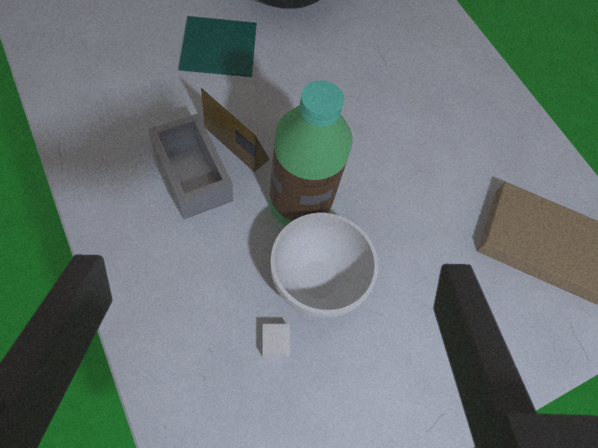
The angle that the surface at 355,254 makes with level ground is 63 deg.
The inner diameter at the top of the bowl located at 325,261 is 81mm.
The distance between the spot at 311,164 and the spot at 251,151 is 109mm.
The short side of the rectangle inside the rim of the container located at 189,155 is 35mm.
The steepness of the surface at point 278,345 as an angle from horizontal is 0 deg.
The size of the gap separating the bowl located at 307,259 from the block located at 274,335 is 13mm.
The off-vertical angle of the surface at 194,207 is 0 deg.
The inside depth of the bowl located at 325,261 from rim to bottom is 44mm.
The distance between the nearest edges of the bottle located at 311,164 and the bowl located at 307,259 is 7mm.
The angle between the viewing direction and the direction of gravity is 26 deg.
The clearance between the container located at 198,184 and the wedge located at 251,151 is 8mm.
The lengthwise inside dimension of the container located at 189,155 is 69mm.
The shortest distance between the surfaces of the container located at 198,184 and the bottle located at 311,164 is 33mm.
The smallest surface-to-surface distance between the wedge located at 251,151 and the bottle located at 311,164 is 23mm.
